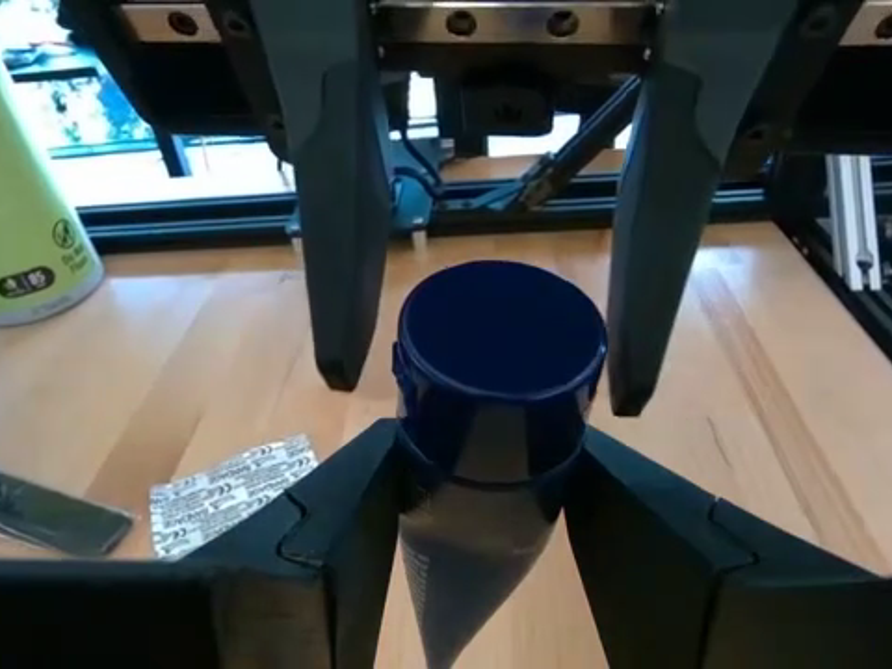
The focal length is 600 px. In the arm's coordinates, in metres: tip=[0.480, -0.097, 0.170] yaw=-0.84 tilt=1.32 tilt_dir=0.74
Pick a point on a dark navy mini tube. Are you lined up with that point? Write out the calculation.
Dark navy mini tube: at (498, 350)
Where the gripper would land if lowered vertically: (479, 445)
Gap right in the picture: about 0.002 m
Gap up in the picture: about -0.014 m, after correcting for the viewing angle (in raw pixels, the point is above the landing spot)
Picture right, in the arm's axes = (cos(yaw), sin(yaw)) = (cos(-0.84), sin(-0.84)) = (0.667, -0.745)
Picture up, in the arm's axes = (-sin(yaw), cos(yaw)) = (0.745, 0.667)
Move = gap right * picture right + gap up * picture up = 0.002 * (0.667, -0.745) + (-0.014) * (0.745, 0.667) = (-0.009, -0.011) m
Goal = tip + move = (0.480, -0.097) + (-0.009, -0.011) = (0.471, -0.108) m
Length of the move = sqrt((-0.009)^2 + (-0.011)^2) = 0.014 m
Lined up (within 0.02 m)? 0.014 < 0.02, so yes
